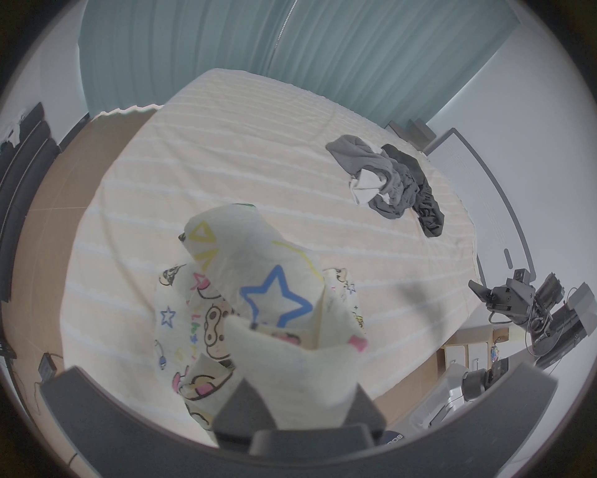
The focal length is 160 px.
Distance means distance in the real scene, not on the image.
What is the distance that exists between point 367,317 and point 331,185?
35.6 cm

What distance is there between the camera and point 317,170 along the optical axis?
452 mm

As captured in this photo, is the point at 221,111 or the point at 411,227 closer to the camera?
the point at 221,111

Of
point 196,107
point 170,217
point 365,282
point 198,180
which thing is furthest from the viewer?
point 196,107

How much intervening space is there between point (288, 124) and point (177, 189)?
1.476ft

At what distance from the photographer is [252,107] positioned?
0.492 meters

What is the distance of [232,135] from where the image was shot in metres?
0.387

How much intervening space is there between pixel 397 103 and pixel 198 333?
202.1 cm

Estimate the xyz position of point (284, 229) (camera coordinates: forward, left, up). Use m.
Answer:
(0.324, 0.028, 0.020)

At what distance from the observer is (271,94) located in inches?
23.75

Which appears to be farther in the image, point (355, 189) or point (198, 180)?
point (355, 189)

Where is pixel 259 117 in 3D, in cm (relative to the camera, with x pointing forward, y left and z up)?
(47.3, 13.6, 42.5)

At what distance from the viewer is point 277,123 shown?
0.494 metres

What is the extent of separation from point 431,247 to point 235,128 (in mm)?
830

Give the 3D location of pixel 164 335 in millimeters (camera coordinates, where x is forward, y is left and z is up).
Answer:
(169, 193, -138)

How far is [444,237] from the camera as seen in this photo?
25.73 inches

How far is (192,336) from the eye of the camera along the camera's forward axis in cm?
18.3

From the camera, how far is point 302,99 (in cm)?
69.5

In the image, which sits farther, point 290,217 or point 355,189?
point 355,189

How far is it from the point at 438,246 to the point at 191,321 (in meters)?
0.883

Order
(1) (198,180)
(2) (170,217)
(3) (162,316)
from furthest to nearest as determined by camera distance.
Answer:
(1) (198,180)
(2) (170,217)
(3) (162,316)

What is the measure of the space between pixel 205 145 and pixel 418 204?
0.762m

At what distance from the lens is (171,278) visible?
20.7cm
